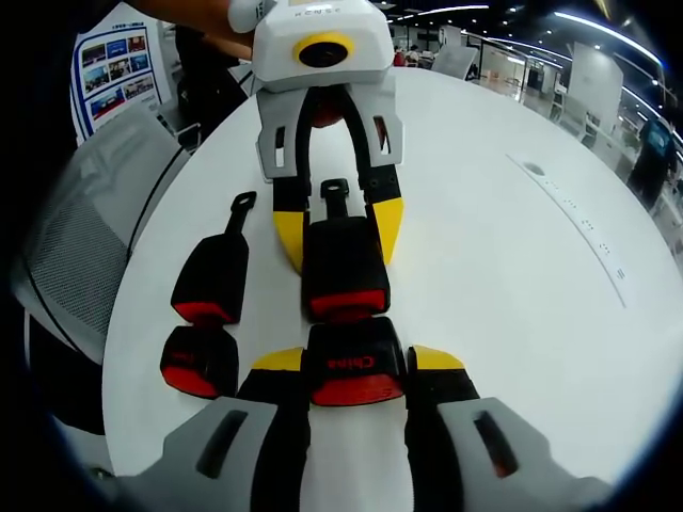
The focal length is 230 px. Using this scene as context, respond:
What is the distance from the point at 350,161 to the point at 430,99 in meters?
0.43

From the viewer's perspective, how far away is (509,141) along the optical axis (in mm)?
313

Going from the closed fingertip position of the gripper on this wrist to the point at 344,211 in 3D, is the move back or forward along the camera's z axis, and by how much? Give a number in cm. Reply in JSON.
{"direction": "forward", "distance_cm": 5.4}

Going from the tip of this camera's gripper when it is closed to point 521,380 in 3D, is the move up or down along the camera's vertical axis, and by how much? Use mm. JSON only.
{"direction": "down", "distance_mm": 20}

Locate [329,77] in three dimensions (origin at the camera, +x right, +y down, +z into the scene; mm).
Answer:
(-10, -95, 96)

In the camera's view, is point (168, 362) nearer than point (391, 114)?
Yes

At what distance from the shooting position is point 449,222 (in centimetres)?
18.2

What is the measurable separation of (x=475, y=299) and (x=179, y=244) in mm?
271

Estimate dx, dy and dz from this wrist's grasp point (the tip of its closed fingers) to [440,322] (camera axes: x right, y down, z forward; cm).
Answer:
(5.3, -1.8, 0.3)

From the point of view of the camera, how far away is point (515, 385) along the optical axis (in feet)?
0.30

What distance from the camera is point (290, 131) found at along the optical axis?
0.394 ft

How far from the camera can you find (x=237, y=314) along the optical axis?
5.22 inches

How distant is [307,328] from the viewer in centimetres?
13.2

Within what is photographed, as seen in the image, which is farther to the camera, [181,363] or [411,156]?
[411,156]

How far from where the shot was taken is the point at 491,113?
43.0 cm

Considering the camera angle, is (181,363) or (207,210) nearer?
(181,363)

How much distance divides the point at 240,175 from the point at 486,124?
1.593ft

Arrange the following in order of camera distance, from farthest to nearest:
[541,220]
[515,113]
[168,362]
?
[515,113] → [541,220] → [168,362]

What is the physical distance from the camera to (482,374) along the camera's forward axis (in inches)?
4.04

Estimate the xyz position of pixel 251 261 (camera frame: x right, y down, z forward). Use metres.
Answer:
(-0.077, 0.008, 0.168)

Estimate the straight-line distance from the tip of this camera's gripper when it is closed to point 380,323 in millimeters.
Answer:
29

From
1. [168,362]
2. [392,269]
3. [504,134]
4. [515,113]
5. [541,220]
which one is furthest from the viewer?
[515,113]

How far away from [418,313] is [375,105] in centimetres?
13.2

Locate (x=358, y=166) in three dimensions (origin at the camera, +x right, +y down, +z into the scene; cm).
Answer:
(0.6, -5.5, 13.9)

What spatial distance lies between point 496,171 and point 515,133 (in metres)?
0.26

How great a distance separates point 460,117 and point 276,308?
494mm

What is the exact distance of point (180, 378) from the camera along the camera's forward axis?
84mm
